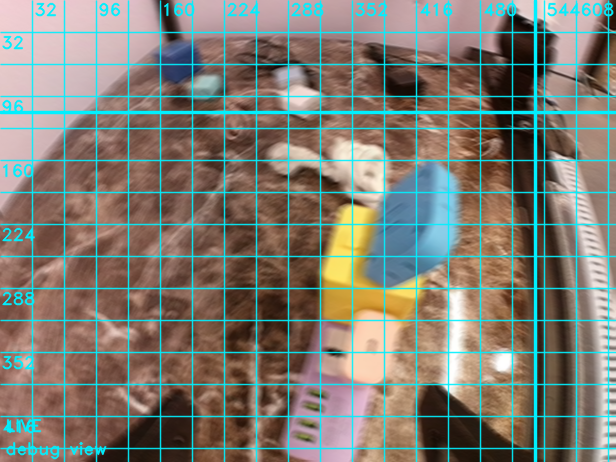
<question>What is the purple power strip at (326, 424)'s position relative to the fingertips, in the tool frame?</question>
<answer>0.015 meters to the right, 0.104 meters down, 0.060 meters forward</answer>
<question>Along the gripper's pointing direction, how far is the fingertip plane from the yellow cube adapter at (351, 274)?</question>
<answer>0.096 meters</answer>
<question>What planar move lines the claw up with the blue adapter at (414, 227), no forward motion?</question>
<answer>0.051 meters to the right, 0.028 meters up</answer>
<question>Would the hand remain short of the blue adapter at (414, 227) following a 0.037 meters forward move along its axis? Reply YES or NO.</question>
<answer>YES</answer>
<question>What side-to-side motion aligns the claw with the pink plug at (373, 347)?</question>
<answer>0.039 meters to the right</answer>
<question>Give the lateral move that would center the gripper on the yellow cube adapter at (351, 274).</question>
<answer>0.026 meters to the right</answer>
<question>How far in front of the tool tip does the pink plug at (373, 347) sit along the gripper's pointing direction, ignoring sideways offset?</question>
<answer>0.074 meters</answer>
